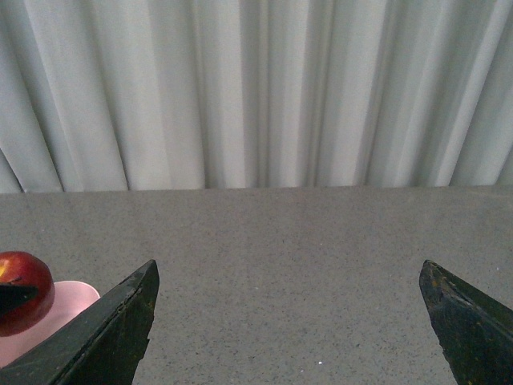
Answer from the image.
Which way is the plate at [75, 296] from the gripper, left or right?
In this image, the plate sits on the gripper's left.
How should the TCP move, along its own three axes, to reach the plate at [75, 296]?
The TCP reaches the plate at [75, 296] after a tool-frame translation of 24.5 cm left, 25.0 cm down and 21.6 cm forward.
